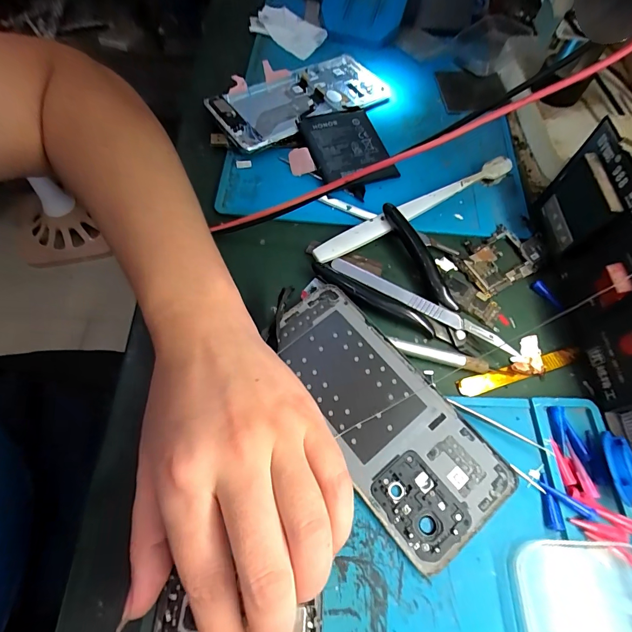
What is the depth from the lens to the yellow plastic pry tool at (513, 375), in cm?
23.3
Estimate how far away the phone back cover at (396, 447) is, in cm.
21.2
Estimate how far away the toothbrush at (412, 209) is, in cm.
27.7
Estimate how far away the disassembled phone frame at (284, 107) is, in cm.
32.3
